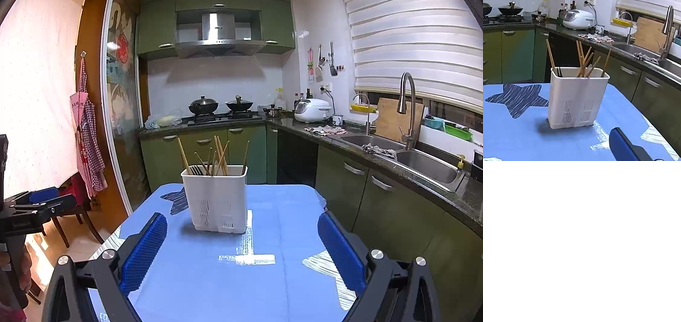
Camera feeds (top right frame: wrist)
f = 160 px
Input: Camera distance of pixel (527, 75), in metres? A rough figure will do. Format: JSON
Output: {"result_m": 1.93}
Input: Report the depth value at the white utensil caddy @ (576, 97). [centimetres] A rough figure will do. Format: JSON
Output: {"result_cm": 40}
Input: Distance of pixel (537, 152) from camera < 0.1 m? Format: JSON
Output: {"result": false}
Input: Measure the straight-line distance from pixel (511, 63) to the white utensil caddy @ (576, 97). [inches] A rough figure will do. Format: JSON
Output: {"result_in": 60}
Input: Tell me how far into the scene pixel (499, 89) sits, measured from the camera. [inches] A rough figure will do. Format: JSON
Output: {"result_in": 21}
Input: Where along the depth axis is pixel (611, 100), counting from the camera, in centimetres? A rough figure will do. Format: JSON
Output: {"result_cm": 62}
